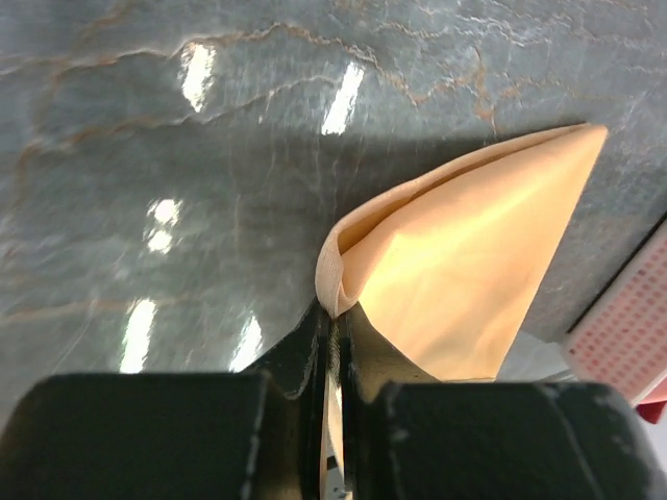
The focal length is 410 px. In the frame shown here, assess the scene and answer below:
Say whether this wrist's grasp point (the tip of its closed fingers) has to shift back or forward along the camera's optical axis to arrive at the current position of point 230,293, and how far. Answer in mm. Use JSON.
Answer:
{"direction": "forward", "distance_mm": 33}

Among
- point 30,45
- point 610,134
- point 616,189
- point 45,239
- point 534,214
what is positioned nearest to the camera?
point 30,45

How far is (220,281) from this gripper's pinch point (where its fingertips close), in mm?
56

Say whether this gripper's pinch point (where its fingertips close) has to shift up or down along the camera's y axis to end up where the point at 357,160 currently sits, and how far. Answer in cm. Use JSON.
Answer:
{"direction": "up", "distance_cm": 5.8}

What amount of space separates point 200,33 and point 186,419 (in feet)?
0.39

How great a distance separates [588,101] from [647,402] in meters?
0.36

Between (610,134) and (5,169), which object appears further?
(610,134)

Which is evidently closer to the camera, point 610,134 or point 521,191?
point 521,191

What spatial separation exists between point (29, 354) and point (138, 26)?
12.2 centimetres

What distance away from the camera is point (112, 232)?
138 mm

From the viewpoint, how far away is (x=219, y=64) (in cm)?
12.6

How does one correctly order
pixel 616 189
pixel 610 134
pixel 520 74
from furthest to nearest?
pixel 616 189
pixel 610 134
pixel 520 74

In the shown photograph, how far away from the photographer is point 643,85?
268 mm

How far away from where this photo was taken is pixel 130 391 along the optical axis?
1.34 inches

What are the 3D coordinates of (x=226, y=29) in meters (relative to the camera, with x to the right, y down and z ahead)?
(-0.034, -0.066, 0.121)

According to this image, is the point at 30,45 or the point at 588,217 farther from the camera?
the point at 588,217

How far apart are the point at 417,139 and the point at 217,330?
12.9 centimetres

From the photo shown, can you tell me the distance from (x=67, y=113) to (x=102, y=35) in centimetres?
2.3

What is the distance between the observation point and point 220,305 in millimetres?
184

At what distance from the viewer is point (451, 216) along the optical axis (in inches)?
7.65

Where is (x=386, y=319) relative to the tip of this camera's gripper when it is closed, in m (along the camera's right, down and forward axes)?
(0.027, 0.018, 0.072)

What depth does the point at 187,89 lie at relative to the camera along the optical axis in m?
0.12

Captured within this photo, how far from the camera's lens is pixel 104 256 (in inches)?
5.59

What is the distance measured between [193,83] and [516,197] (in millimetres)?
169

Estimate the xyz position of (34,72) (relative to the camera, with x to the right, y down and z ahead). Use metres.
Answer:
(-0.078, -0.046, 0.104)

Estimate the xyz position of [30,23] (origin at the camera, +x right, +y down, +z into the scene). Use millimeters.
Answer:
(-75, -55, 98)

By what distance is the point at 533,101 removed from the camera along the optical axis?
0.22m
